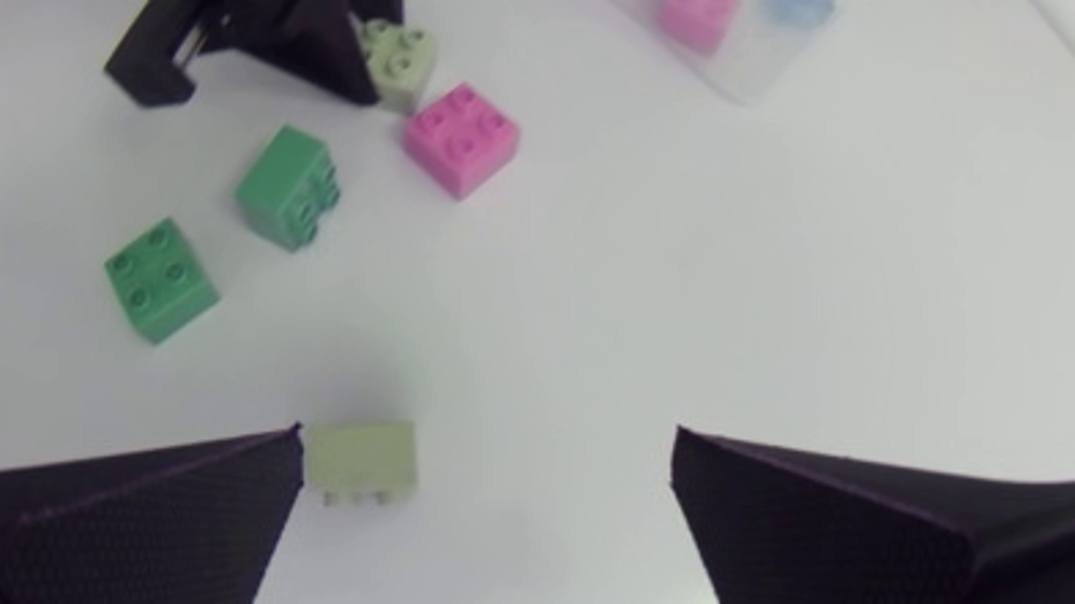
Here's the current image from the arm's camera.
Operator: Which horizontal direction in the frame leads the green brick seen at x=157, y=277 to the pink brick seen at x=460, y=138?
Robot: right
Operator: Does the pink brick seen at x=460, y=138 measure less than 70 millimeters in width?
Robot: yep
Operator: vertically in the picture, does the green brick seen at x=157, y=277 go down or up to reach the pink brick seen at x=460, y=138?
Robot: up
